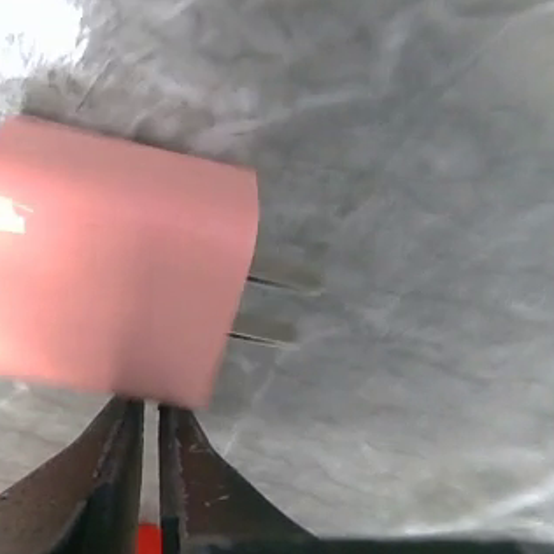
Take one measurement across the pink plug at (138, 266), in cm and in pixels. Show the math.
True span ≈ 4.2 cm
Opposite edges: (118, 393), (157, 148)
Span in the image = √((157 - 118)² + (393 - 148)²) = 248 px
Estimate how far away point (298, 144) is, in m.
0.118
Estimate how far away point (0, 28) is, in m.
0.108
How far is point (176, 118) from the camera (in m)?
0.116
